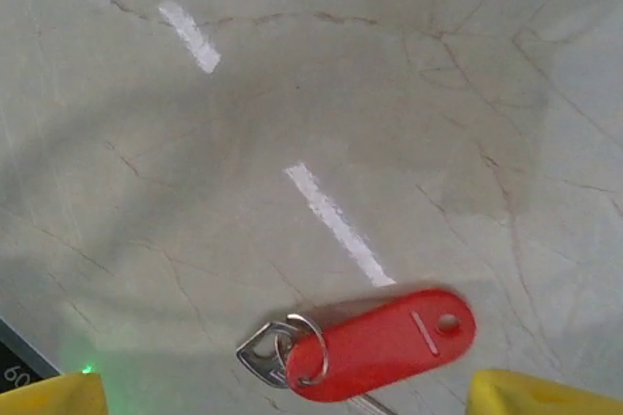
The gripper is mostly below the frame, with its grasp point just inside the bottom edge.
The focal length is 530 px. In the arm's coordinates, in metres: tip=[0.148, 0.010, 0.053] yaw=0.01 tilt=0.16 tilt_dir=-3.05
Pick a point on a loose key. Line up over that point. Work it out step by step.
Loose key: pixel (382, 345)
Where the gripper would land: (310, 265)
Error right in the image ≈ 0.019 m
Error up in the image ≈ -0.017 m
Image right, in the arm's axes = (cos(yaw), sin(yaw)) = (cos(0.01), sin(0.01)) = (1.000, 0.010)
Image up, in the arm's axes = (-sin(yaw), cos(yaw)) = (-0.010, 1.000)
Move = error right * image right + error up * image up = 0.019 * (1.000, 0.010) + (-0.017) * (-0.010, 1.000) = (0.019, -0.017) m
Target = tip + move = (0.148, 0.010) + (0.019, -0.017) = (0.167, -0.007) m
Distance to move = sqrt(0.019^2 + (-0.017)^2) = 0.025 m
Already lined up (within 0.02 m)? 0.025 >= 0.02, so no
